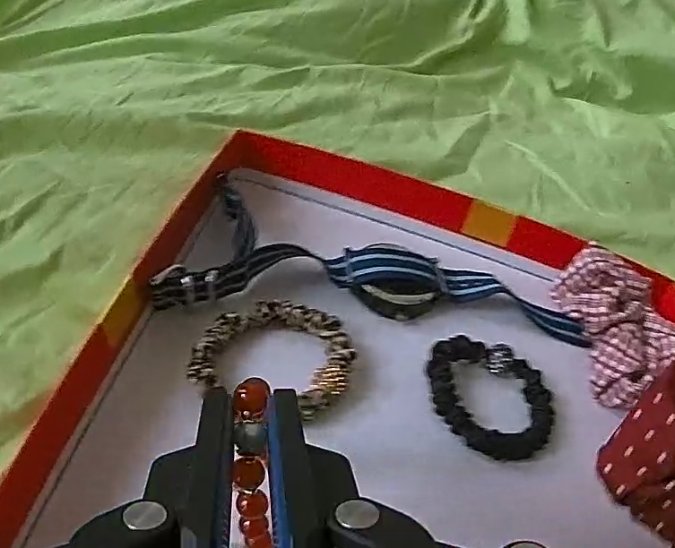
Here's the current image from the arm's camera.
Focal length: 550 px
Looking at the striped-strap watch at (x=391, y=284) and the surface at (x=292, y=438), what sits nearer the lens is the surface at (x=292, y=438).
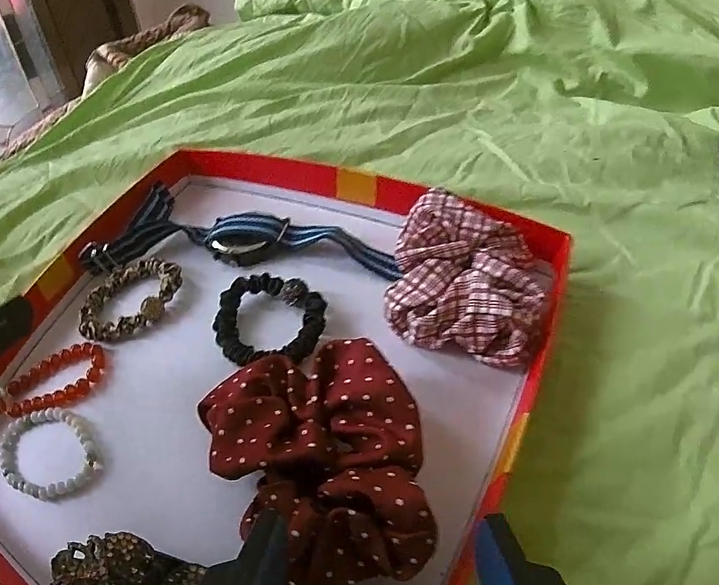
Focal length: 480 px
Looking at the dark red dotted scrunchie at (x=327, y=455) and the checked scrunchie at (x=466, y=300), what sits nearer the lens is the dark red dotted scrunchie.
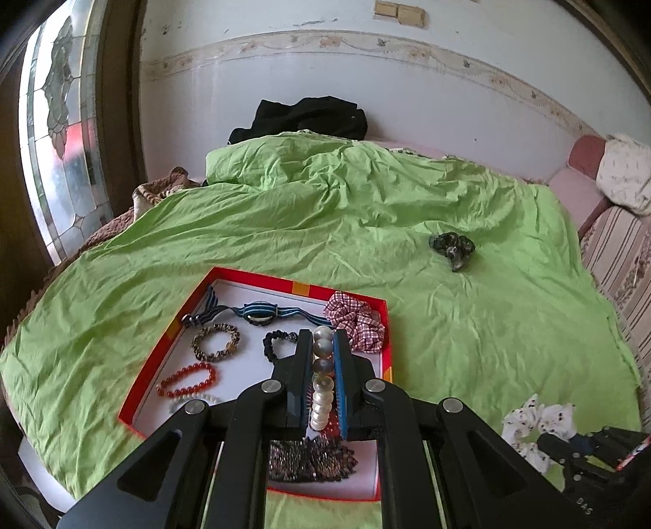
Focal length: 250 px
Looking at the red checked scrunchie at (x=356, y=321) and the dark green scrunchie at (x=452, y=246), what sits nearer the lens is the red checked scrunchie.
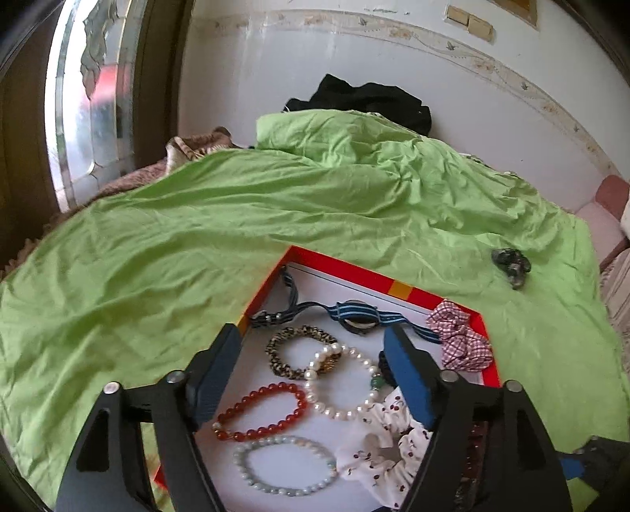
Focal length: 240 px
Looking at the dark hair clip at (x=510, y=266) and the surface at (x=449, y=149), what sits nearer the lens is the dark hair clip at (x=510, y=266).
